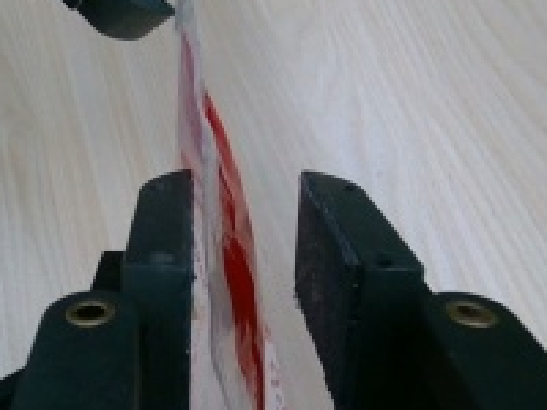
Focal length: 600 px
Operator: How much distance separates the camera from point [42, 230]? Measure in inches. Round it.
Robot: 11 in
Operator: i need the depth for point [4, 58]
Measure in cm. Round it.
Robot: 31 cm
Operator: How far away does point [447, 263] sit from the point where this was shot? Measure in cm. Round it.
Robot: 31 cm
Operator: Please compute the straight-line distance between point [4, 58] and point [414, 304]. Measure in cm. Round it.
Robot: 30 cm
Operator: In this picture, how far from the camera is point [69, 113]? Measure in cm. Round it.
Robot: 31 cm
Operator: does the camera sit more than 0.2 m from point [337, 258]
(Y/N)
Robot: N
